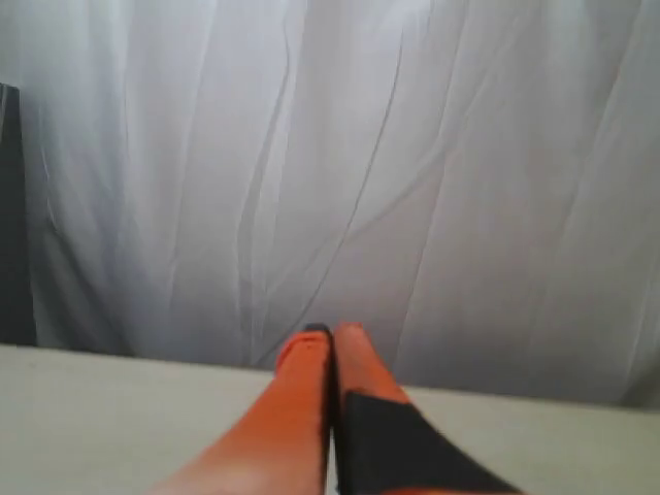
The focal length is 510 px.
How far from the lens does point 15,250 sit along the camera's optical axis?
805mm

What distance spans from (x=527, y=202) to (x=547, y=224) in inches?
2.12

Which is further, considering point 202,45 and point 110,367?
point 202,45

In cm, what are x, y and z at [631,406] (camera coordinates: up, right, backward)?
(-34.6, 57.5, -97.4)

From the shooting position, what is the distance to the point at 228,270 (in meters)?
0.81

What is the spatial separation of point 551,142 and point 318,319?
1.521 feet

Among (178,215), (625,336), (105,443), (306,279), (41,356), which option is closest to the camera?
(105,443)

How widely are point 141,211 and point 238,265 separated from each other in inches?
6.60

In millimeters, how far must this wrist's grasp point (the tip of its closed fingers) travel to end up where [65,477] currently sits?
462

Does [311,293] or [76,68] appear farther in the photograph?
[311,293]

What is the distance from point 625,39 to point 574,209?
0.855ft

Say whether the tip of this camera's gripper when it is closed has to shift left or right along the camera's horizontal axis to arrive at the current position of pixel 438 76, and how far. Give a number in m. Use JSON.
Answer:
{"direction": "right", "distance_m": 0.157}

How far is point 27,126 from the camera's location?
738 millimetres

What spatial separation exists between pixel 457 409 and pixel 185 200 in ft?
1.68

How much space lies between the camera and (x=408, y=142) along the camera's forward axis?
76.4cm

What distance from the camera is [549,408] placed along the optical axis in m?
0.82

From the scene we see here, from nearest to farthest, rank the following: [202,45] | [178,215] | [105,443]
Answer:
[105,443] < [202,45] < [178,215]

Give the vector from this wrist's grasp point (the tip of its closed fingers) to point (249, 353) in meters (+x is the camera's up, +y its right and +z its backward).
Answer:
(-0.186, -0.137, -0.742)

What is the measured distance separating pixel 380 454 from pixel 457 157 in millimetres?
749

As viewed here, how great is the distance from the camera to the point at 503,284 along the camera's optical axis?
0.87 m

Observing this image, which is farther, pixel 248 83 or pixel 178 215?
pixel 178 215

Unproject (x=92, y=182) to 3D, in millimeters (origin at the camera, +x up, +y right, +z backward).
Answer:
(64, -352, -761)

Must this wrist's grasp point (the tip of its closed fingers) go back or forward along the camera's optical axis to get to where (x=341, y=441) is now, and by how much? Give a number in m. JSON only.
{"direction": "back", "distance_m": 0.029}

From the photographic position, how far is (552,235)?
84.1 cm

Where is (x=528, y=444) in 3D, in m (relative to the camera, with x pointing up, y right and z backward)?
(-0.299, 0.272, -0.698)

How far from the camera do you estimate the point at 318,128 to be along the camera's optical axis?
0.75 meters

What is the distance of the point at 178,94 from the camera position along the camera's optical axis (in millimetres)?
720
